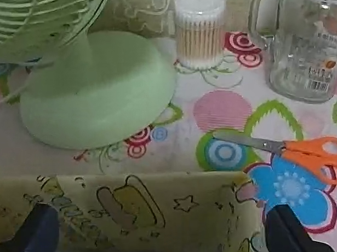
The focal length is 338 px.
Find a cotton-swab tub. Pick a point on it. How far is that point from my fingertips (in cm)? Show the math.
Where the fingertips would meet: pixel (164, 214), depth ~ 12.9 cm
Cotton-swab tub: pixel (199, 29), depth ~ 33.5 cm
Forward = object depth - fingertip depth = 33.5 - 12.9 = 20.6 cm
Right of the fingertips ~ 3.8 cm
Down from the fingertips ~ -13.1 cm
Straight-line distance = sqrt(forward**2 + right**2 + down**2) = sqrt(20.6**2 + 3.8**2 + (-13.1)**2) = 24.7 cm
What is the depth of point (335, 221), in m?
0.238
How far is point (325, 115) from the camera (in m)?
0.312
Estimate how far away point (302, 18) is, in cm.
26.1
